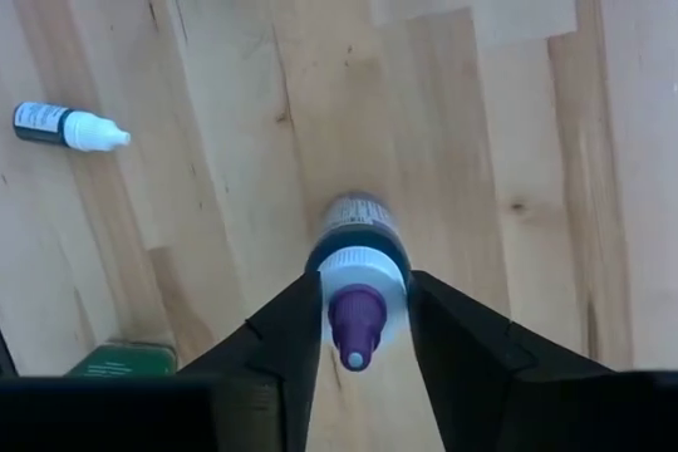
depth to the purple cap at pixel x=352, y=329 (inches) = 4
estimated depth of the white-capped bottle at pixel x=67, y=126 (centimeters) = 18
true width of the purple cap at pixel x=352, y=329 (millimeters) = 13
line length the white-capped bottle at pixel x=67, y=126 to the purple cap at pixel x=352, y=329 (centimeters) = 16
